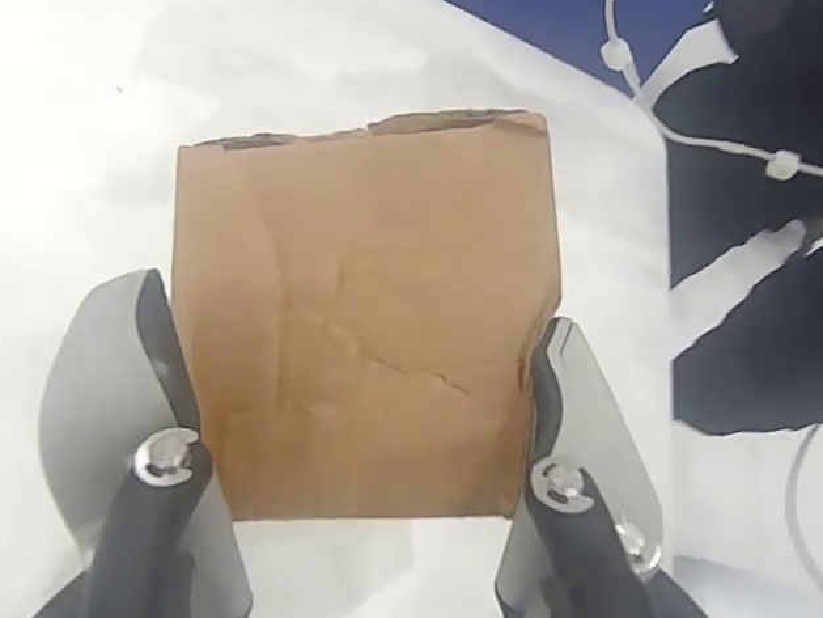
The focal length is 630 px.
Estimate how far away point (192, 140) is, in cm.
32.3
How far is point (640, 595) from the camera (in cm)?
7.8
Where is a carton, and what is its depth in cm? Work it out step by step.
Pixel: (359, 303)
Opposite edges: (358, 130), (378, 518)
Apparent size = √((378 - 358)² + (518 - 130)²) = 389 px
Real size ≈ 8.0 cm
Depth = focal length × real size / apparent size = 630 × 8.0 / 389 = 13.0 cm
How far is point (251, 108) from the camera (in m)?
0.35
